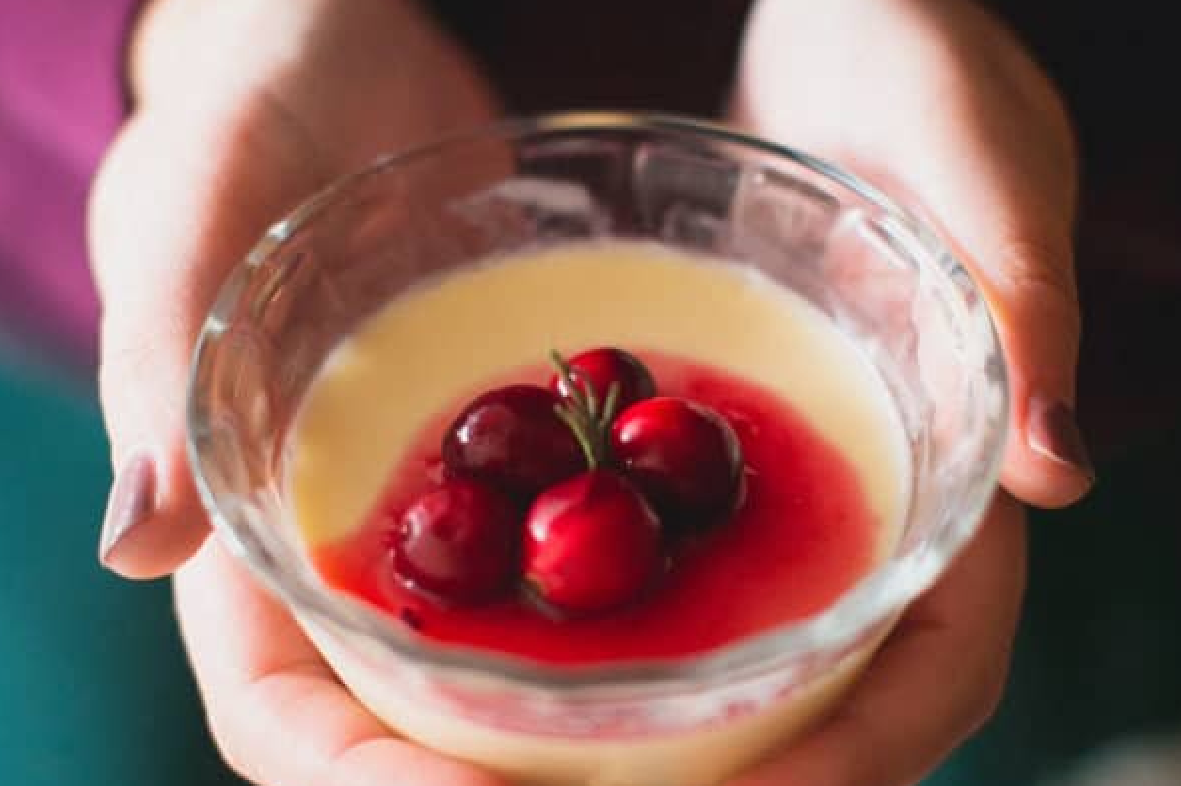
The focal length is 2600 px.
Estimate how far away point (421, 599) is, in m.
0.32
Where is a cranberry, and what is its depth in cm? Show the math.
Location: (589, 543)
Endpoints: (541, 599), (637, 491)
Apparent size = sqrt((637 - 541)^2 + (599 - 491)^2) = 144 px
True size: about 1.7 cm
Distance from the camera = focal length * true size / apparent size = 2600 * 1.7 / 144 = 30.7 cm
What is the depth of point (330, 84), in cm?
37.6
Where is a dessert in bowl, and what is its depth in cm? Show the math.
Location: (599, 463)
Endpoints: (194, 445), (1004, 433)
Apparent size = sqrt((1004 - 194)^2 + (445 - 433)^2) = 810 px
True size: about 10.3 cm
Distance from the camera = focal length * true size / apparent size = 2600 * 10.3 / 810 = 33.1 cm
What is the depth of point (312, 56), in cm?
37.6
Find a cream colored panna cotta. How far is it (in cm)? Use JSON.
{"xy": [519, 344], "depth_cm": 35.6}
